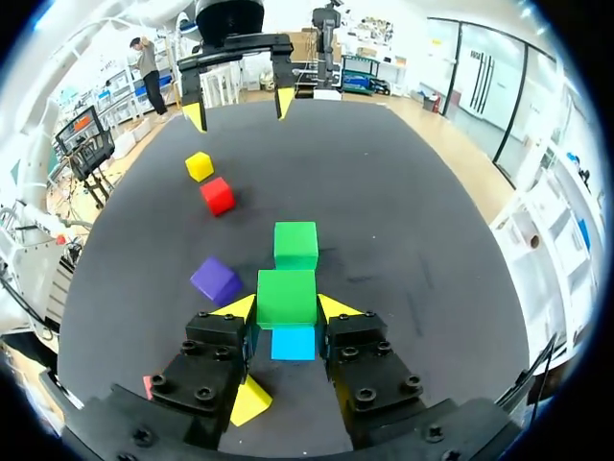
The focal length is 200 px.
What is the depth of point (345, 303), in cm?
16.9
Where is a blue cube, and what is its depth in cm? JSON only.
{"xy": [293, 343], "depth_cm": 12.3}
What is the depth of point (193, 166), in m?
0.265
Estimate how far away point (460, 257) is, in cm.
19.0
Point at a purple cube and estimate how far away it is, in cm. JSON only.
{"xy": [214, 279], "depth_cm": 15.4}
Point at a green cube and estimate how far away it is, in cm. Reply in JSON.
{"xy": [286, 302], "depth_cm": 9.4}
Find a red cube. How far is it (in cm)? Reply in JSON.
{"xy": [216, 192], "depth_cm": 22.0}
